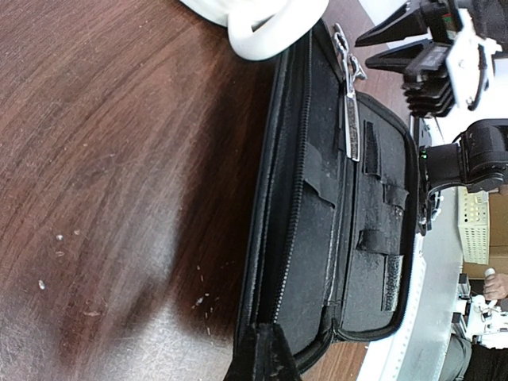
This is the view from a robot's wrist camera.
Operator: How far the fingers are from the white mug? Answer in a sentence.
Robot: I estimate 0.133 m.
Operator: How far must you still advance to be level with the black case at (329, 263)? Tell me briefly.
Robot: Approx. 0.076 m.
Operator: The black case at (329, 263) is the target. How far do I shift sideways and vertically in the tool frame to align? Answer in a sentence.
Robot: Shift 0.044 m to the right and 0.024 m down.
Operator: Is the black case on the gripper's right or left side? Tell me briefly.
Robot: Confirmed: right.
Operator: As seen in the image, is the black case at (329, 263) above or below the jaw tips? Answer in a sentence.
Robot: In the image, the black case at (329, 263) is above the jaw tips.
